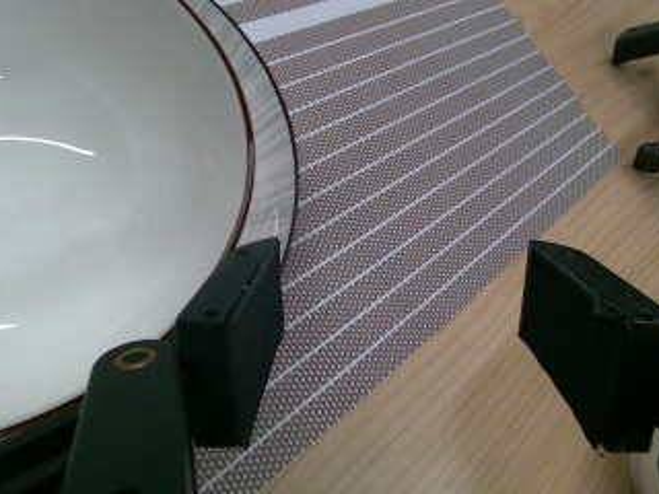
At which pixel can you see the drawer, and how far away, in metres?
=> I don't see any drawer in this image.
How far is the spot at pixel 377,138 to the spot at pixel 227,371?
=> 0.162 metres
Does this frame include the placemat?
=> yes
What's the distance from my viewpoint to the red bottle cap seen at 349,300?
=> I can't find the red bottle cap in this picture.
